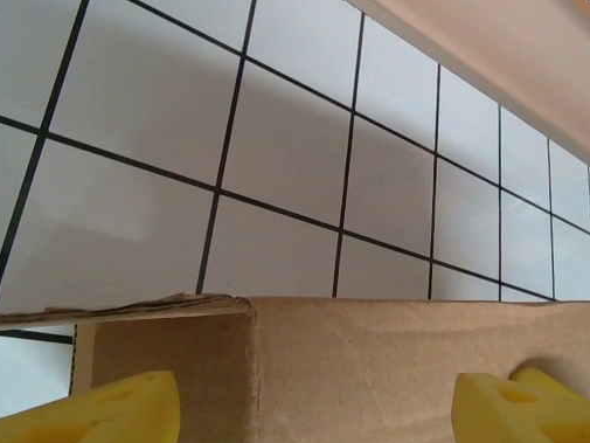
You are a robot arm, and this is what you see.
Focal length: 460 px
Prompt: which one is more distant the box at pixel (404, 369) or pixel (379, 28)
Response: Pixel (379, 28)

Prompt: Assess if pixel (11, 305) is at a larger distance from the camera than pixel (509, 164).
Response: No

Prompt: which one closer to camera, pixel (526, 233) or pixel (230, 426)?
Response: Pixel (230, 426)

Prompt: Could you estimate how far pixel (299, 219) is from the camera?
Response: 32.3 centimetres

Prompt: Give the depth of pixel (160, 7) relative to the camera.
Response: 29.3 centimetres

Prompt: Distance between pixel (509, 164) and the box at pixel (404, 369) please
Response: 42.0 centimetres

